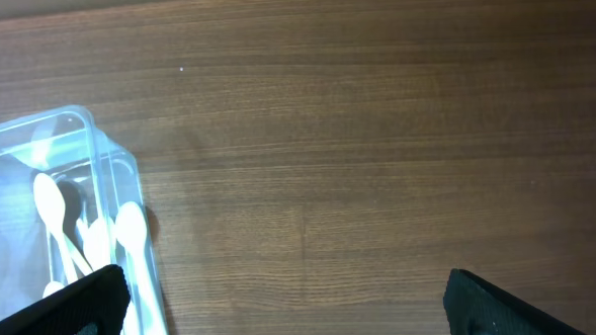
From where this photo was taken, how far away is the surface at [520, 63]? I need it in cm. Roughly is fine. Close to 39 cm.
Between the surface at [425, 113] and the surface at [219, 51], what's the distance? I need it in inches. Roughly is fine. That's roughly 10 in.
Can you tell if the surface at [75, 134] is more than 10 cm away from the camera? yes
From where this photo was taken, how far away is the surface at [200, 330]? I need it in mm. 320 mm or so.
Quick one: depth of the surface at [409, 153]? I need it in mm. I'd estimate 363 mm.
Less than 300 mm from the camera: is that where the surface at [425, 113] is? no
